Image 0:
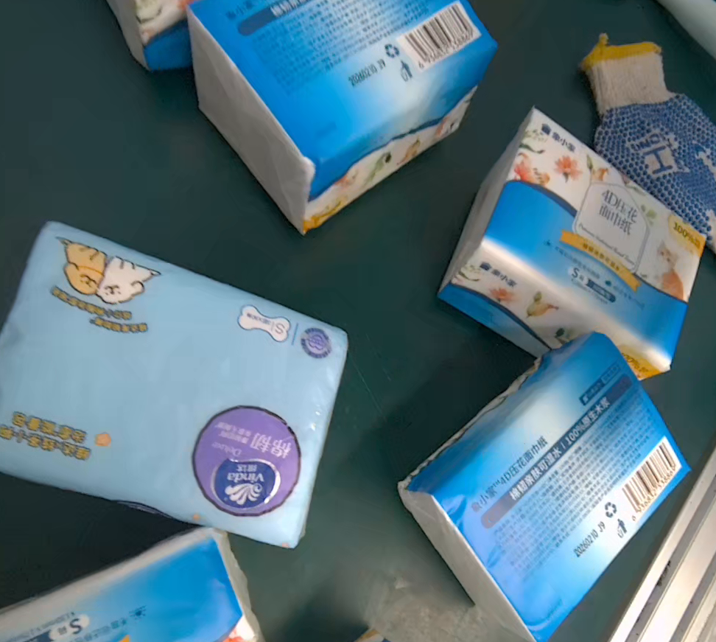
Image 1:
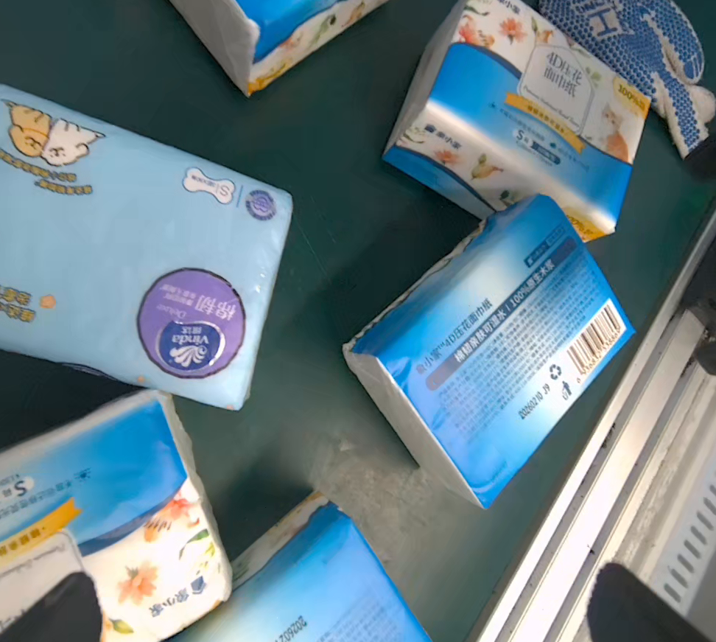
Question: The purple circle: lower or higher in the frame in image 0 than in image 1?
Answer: Lower

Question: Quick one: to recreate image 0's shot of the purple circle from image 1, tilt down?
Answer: No

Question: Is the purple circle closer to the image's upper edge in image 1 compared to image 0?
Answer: Yes

